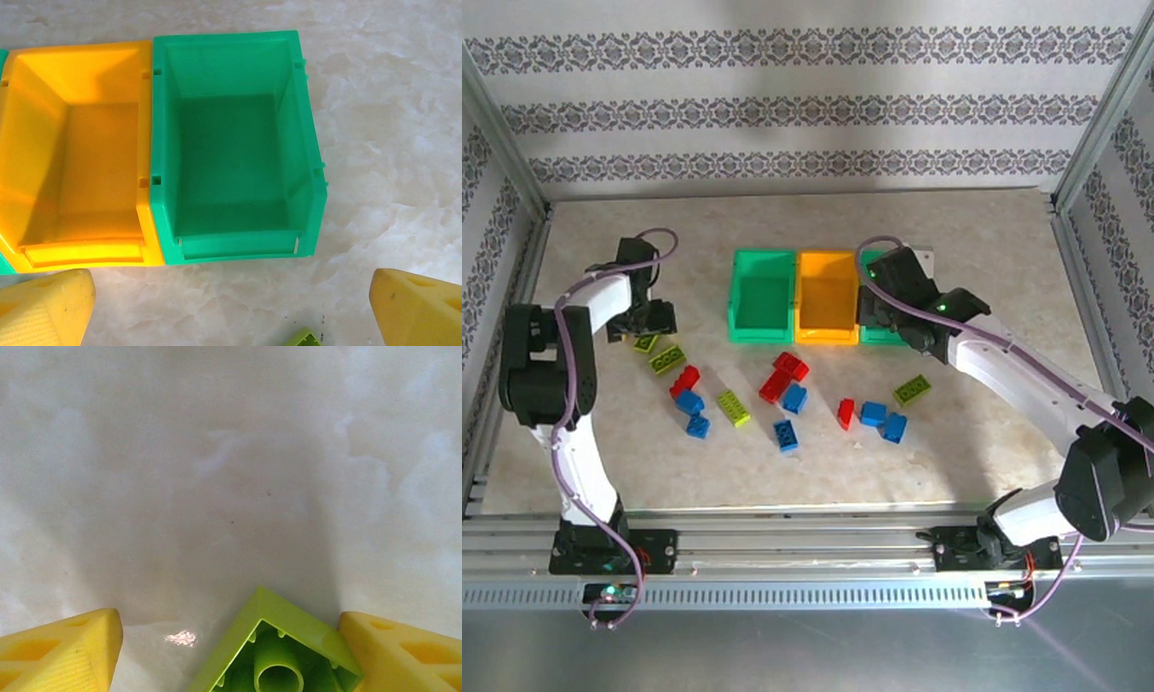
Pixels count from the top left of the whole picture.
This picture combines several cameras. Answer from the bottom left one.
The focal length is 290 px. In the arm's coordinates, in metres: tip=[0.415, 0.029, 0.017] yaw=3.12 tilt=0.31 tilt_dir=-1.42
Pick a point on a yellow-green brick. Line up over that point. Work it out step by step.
Yellow-green brick: pixel (278, 656)
Spot straight below the gripper: (228, 624)
Error right in the picture ≈ 0.015 m
Error up in the picture ≈ -0.001 m
Picture right, in the arm's axes = (cos(yaw), sin(yaw)) = (cos(3.12), sin(3.12)) = (-1.000, 0.022)
Picture up, in the arm's axes = (-sin(yaw), cos(yaw)) = (-0.022, -1.000)
Move = error right · picture right + error up · picture up = 0.015 · (-1.000, 0.022) + (-0.001) · (-0.022, -1.000) = (-0.015, 0.001) m
New position = tip + move = (0.415, 0.029) + (-0.015, 0.001) = (0.400, 0.030) m
Distance to move = √((-0.015)² + 0.001²) = 0.015 m
Lined up already (within 0.02 m)? 0.015 < 0.02, so yes
